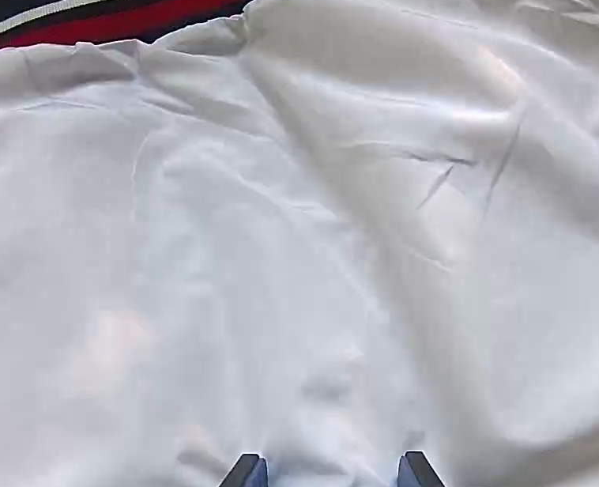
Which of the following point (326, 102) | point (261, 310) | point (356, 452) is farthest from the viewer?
point (326, 102)

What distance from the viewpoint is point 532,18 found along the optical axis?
0.206 m

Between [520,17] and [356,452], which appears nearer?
[356,452]

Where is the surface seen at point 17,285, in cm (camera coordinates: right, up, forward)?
(-8.5, -1.0, 16.4)

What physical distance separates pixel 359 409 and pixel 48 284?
99 millimetres

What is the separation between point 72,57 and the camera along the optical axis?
0.699 ft

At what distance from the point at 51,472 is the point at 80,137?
0.113m

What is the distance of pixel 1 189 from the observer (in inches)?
6.98

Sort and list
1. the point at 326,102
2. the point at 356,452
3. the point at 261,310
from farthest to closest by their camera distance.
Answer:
the point at 326,102, the point at 261,310, the point at 356,452

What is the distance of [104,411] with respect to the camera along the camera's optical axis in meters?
0.148

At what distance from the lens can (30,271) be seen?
0.167 metres

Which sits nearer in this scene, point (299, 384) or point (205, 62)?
point (299, 384)

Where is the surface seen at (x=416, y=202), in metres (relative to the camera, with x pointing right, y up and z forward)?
(0.036, 0.013, 0.180)

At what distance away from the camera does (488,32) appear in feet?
0.674

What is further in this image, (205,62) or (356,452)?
(205,62)

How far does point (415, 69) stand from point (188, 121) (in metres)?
0.083

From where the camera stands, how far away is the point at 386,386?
16.0 centimetres

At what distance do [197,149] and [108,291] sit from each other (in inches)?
2.44

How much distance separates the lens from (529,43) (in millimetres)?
204

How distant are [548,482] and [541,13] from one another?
17.1 centimetres

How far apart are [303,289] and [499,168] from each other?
0.242ft

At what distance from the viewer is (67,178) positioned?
0.606 ft

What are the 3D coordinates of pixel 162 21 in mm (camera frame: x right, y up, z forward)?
(-60, 97, 240)
